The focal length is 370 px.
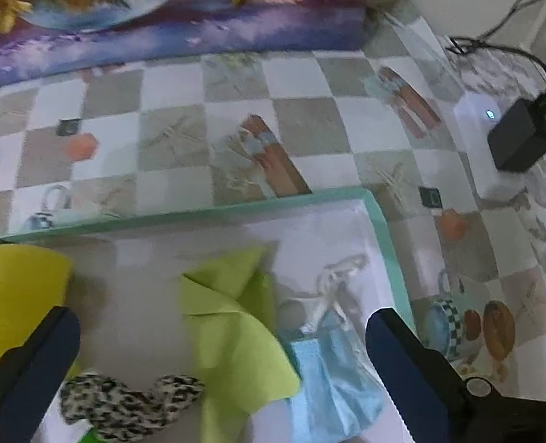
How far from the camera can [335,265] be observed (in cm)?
26.6

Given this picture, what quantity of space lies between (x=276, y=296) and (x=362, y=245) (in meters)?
0.077

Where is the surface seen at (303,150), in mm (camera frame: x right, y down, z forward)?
(27, -60, 305)

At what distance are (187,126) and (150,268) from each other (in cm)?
13.1

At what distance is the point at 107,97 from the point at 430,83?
346 millimetres

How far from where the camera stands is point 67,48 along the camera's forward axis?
0.305m

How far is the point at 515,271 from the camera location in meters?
0.286

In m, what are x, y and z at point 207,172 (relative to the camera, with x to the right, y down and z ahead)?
(-0.053, -0.040, 0.289)

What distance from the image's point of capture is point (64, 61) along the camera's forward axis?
31.6cm

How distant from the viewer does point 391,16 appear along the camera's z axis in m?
0.406

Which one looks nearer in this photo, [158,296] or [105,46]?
[158,296]

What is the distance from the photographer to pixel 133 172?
28.3cm

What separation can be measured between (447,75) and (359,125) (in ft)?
0.546

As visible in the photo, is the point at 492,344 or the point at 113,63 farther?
the point at 113,63

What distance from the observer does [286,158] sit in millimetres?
300

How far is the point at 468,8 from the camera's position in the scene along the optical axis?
402 mm

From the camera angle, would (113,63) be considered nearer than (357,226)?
No
